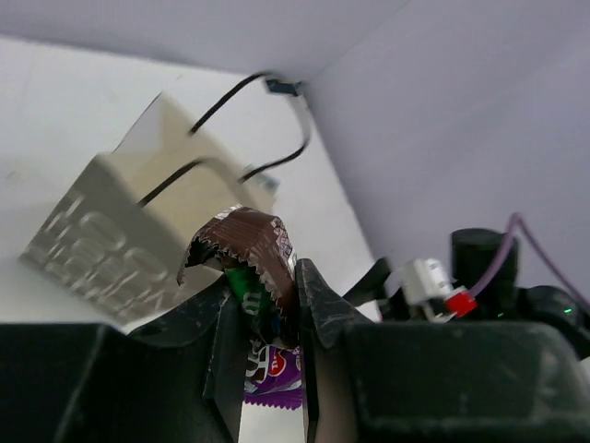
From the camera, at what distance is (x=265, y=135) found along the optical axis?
68.5cm

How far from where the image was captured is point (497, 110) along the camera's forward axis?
2.113 ft

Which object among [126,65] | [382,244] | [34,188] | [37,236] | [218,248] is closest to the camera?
[218,248]

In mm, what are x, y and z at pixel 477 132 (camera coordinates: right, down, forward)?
(355, -173, 671)

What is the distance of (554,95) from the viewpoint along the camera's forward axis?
0.592 m

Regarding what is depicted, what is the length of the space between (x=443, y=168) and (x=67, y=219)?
664 millimetres

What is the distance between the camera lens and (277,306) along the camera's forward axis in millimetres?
111

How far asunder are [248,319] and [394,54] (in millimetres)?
760

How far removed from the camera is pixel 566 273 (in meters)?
0.633

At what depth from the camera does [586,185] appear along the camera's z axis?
1.940 feet

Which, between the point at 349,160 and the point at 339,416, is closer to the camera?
the point at 339,416

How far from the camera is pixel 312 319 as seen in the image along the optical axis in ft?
0.275

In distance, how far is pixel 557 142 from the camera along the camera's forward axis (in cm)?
60.2

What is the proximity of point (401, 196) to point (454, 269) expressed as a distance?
0.383 m

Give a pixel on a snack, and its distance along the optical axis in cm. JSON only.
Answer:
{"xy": [244, 249], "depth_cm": 10.9}

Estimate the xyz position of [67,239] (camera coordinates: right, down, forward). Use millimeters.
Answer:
(-180, 12, 294)

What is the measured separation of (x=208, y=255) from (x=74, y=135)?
0.412 m

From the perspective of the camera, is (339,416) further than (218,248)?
No
